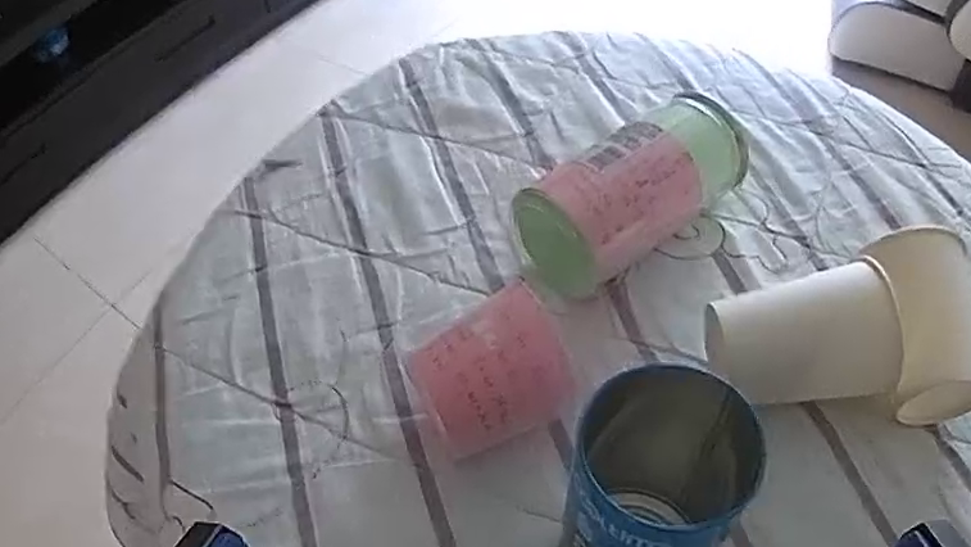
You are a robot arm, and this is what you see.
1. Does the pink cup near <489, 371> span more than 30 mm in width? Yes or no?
Yes
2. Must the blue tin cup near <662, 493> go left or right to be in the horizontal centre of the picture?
Left
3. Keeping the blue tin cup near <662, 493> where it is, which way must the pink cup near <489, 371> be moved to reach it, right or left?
Right
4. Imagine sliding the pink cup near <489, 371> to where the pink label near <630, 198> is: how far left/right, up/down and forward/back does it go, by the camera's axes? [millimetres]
66 mm right, then 83 mm up, then 63 mm forward
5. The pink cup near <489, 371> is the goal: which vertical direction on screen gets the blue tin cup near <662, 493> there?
Up
